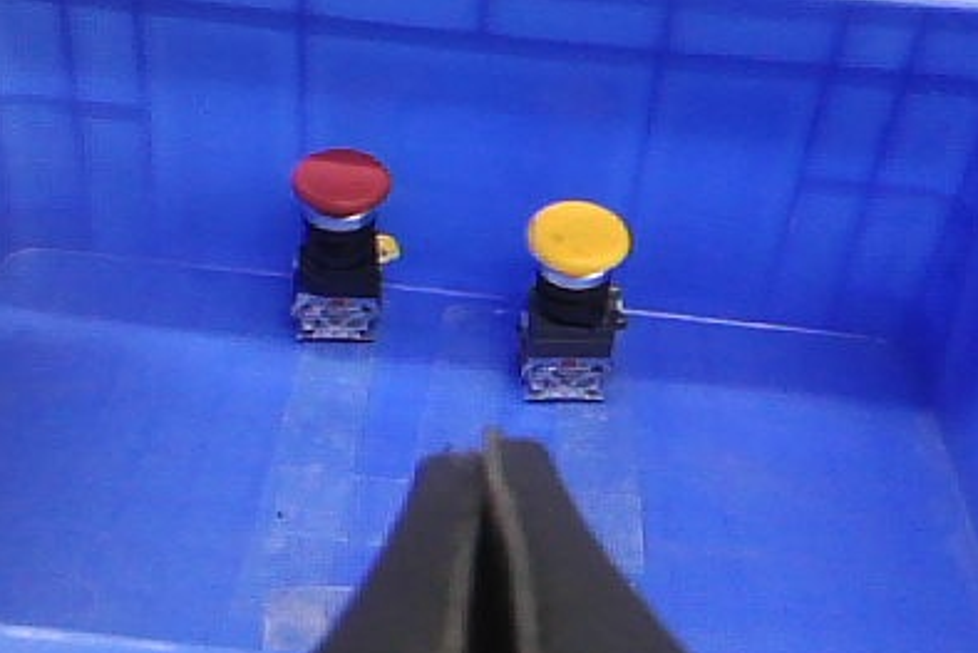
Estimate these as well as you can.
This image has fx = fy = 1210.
Q1. Counting objects from the left edge of the photo, would the yellow button @ column 577, row 234 be counted before the red button @ column 338, row 182?
A1. no

Q2. If the yellow button @ column 577, row 234 is tapped gently on its left side as the camera sees it, so it shifts a bit, are the red button @ column 338, row 182 and the yellow button @ column 577, row 234 closer together or further apart afterwards?
A2. further apart

Q3. Between saying the box @ column 31, row 492 is on the photo's right and saying it is on the photo's left, which is accurate, the second or the first?
A3. the second

Q4. Would the box @ column 31, row 492 have to move leftward in the picture to reach its centre?
A4. no

